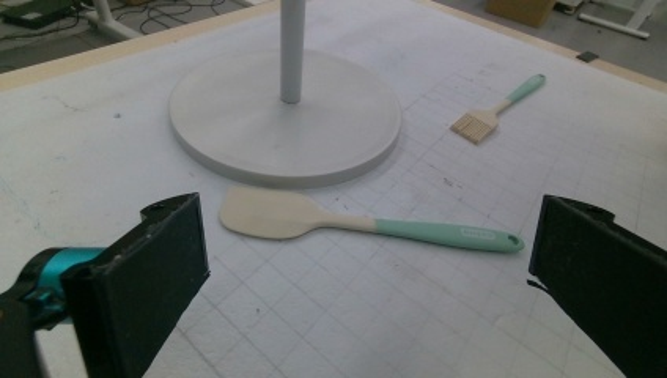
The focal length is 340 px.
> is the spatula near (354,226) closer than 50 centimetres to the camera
yes
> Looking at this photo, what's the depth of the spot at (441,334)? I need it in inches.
I'd estimate 7.5 inches.
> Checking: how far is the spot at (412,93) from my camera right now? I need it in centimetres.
37.0 centimetres from the camera.
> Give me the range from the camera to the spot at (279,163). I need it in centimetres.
The camera is 25.5 centimetres from the spot at (279,163).
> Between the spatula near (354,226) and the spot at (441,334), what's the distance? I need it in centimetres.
Approximately 8.3 centimetres.
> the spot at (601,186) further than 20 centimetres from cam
yes
